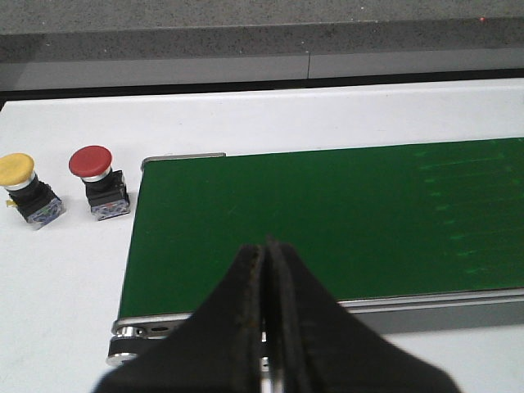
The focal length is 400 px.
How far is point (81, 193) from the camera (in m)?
0.444
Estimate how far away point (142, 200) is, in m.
0.353
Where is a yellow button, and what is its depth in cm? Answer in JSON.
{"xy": [17, 165], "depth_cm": 37.0}
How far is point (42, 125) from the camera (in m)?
0.514
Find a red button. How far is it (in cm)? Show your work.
Pixel: (90, 161)
Endpoints: (69, 161), (110, 161)
Size in pixels = 110 − 69 = 41 px
True size ≈ 3.8 cm
Depth = focal length × true size ÷ size in pixels = 400 × 3.8 ÷ 41 = 37.1 cm
